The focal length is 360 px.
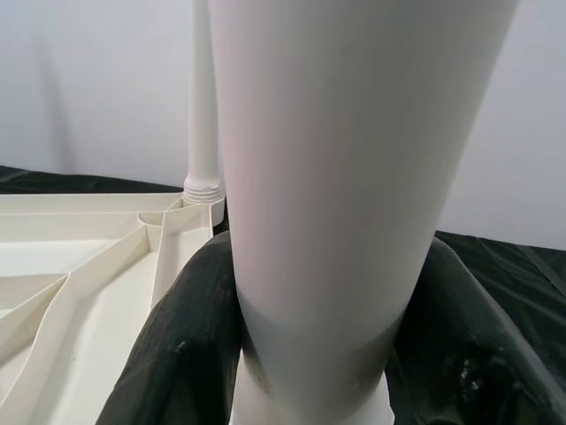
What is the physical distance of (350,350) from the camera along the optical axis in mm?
63

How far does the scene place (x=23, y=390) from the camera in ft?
0.679

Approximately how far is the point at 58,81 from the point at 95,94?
0.056 m

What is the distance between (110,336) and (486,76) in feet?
0.913

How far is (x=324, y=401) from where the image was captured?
0.231 feet

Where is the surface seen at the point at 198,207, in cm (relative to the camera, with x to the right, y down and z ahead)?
(-10.3, -0.2, 43.5)

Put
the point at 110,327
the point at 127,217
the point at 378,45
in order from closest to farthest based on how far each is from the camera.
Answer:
the point at 378,45 → the point at 110,327 → the point at 127,217

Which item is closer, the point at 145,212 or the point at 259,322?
the point at 259,322

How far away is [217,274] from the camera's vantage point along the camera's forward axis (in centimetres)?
6.5

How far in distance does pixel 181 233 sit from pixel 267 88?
0.373m

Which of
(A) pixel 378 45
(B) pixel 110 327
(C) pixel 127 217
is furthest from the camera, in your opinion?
(C) pixel 127 217

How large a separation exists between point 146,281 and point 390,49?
320 millimetres

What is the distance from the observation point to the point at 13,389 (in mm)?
205

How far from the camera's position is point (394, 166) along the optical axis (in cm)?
5.7

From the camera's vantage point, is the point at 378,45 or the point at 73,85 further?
the point at 73,85

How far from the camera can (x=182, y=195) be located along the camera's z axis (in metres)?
0.456

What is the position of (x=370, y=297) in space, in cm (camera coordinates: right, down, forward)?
(1.4, 1.4, 5.7)

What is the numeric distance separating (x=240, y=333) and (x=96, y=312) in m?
0.258

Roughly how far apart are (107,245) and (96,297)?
0.333ft

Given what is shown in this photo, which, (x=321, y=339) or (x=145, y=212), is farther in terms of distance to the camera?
(x=145, y=212)

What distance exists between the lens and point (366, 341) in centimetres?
6.3

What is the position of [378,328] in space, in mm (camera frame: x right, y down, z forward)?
(17, 21, 62)

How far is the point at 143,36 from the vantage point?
47.8 centimetres
